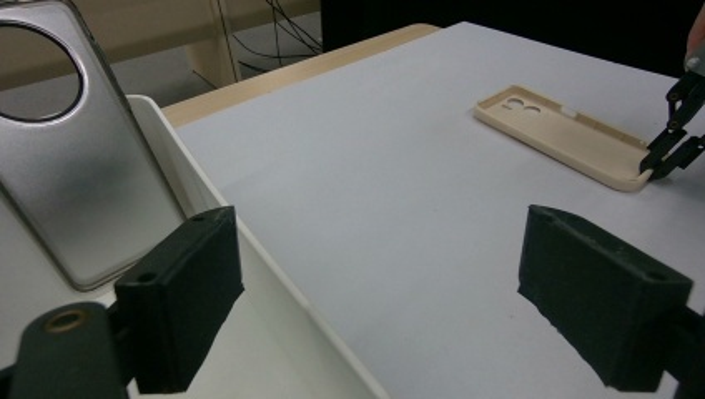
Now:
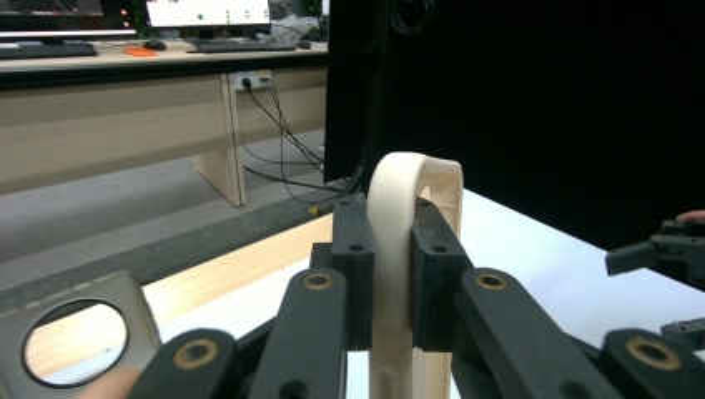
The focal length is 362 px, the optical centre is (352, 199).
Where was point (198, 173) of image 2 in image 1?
[194, 72]
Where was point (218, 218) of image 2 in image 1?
hidden
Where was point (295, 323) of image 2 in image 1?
on the gripper
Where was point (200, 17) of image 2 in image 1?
out of view
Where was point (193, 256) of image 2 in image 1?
hidden
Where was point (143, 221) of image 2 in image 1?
hidden
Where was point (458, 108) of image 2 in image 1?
out of view
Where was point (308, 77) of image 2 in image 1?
out of view
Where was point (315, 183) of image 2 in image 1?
hidden
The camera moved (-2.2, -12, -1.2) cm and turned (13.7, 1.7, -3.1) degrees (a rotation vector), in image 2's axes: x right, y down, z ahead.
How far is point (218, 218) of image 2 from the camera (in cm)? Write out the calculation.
Same point in image 1: hidden, so can't triangulate
Depth by eye ~ 179.4 cm
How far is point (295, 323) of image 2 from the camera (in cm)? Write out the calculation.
Same point in image 1: it moves with the camera, so can't triangulate
Depth by eye ~ 6.0 cm
